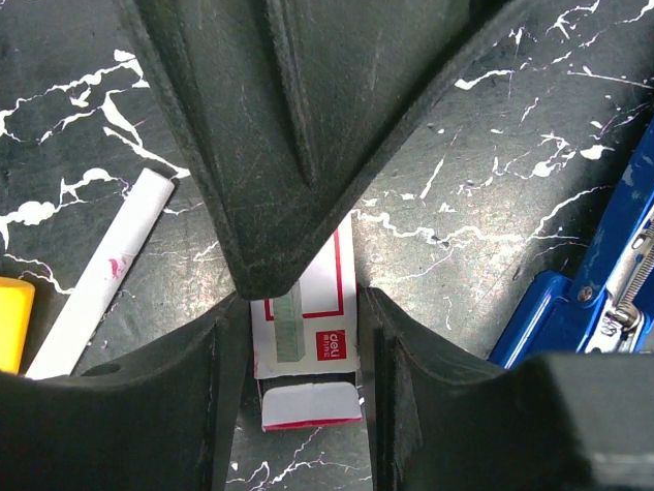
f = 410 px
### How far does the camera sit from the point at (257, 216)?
8.9 centimeters

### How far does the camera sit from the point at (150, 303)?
15.2 centimeters

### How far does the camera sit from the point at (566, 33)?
15.8 centimeters

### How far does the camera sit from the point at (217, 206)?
8.7 centimeters

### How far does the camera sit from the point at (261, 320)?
13.8 centimeters

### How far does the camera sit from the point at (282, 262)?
9.5 centimeters

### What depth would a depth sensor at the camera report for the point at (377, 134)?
8.1 centimeters

